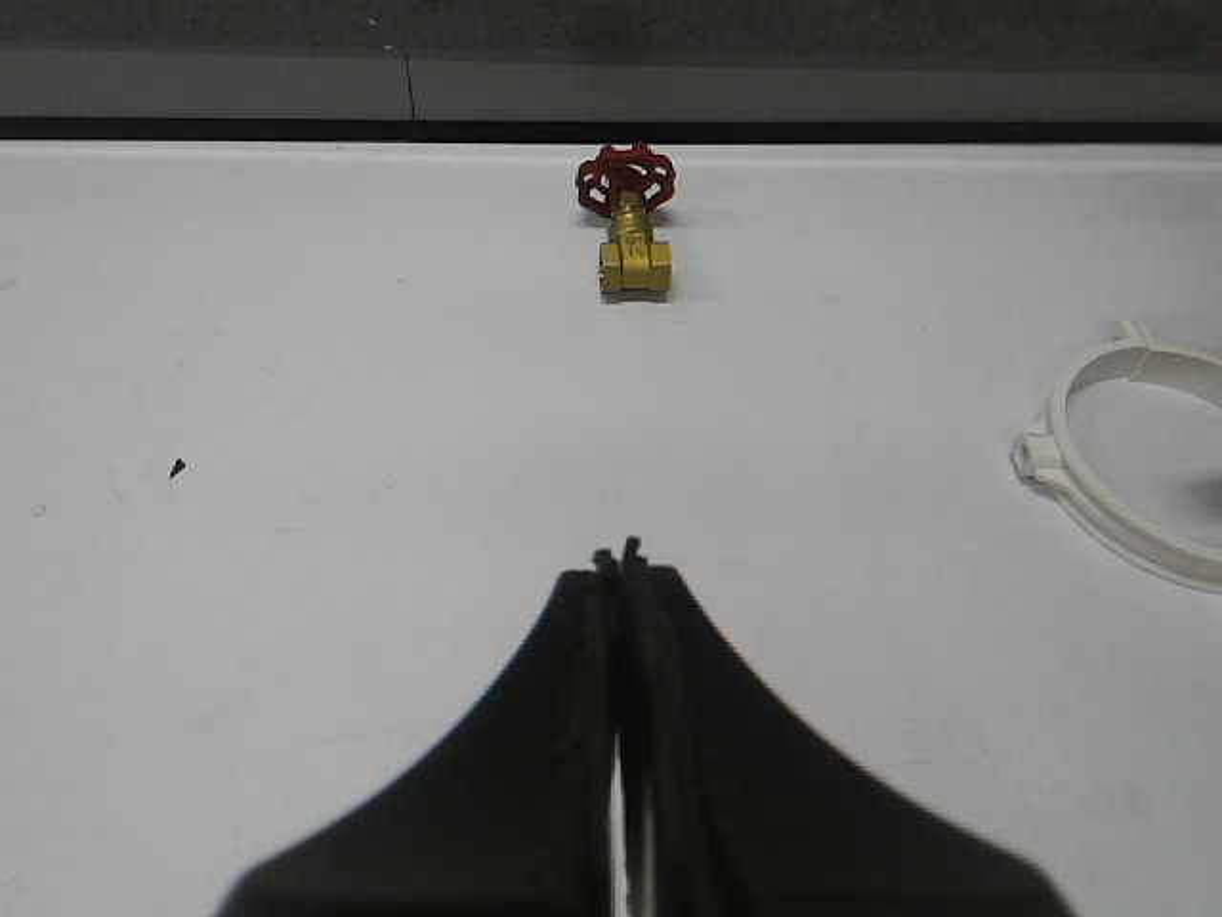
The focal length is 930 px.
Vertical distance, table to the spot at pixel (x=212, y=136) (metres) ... 0.00
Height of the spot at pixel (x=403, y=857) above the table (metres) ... 0.25
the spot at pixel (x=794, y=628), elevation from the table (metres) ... 0.00
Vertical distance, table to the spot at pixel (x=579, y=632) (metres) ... 0.22
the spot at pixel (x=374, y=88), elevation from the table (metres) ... 0.03
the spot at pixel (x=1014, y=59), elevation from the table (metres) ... 0.06
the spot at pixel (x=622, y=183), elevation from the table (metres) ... 0.03
